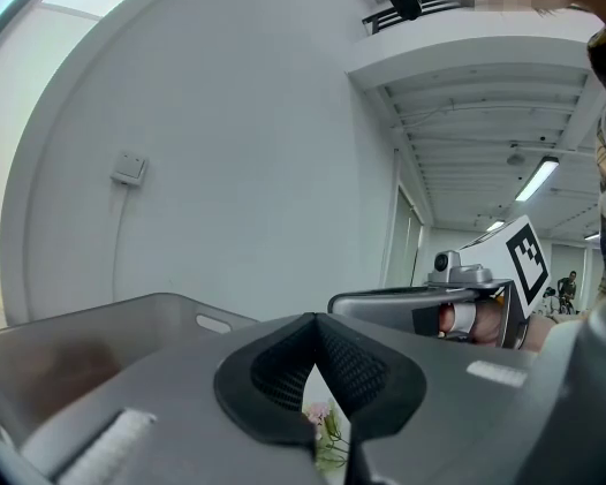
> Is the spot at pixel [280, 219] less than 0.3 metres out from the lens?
No.
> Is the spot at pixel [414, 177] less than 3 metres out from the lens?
Yes.
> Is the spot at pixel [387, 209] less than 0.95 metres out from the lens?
No.
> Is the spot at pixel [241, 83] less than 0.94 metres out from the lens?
Yes.
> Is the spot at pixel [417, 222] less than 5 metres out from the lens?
Yes.
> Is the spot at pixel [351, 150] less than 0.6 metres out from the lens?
No.
